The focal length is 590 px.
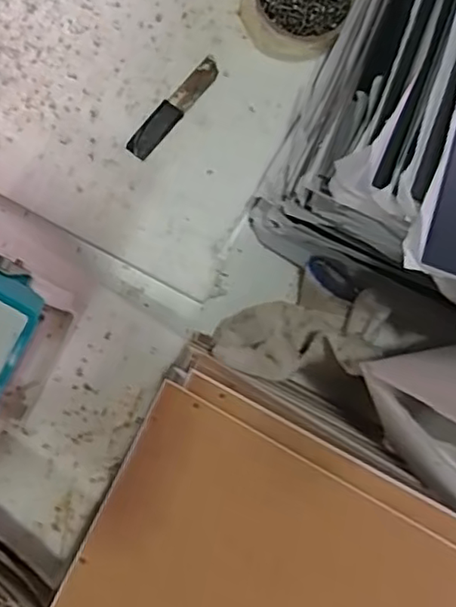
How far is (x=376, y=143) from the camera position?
291 millimetres

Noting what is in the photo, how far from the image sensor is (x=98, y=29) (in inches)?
17.84

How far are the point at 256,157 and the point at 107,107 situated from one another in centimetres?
12.8

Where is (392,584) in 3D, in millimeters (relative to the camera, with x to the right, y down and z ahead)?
(77, 132, 370)

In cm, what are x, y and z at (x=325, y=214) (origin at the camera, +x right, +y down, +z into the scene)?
(5.8, -5.9, 38.1)

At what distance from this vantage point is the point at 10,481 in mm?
465

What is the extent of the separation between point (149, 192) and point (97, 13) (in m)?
0.162

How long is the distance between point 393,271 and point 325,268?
4.8 centimetres

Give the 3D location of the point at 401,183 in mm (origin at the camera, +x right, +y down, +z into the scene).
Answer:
(79, -60, 292)

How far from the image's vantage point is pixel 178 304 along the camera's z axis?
49.4cm

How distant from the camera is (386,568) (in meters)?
0.369

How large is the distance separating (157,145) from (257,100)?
92mm

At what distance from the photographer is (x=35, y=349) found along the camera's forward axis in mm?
459

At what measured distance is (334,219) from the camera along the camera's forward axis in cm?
38.4

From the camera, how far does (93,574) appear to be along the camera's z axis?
1.134ft

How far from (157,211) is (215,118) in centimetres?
9.1

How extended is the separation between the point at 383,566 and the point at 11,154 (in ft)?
1.167

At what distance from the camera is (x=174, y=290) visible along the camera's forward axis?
491mm
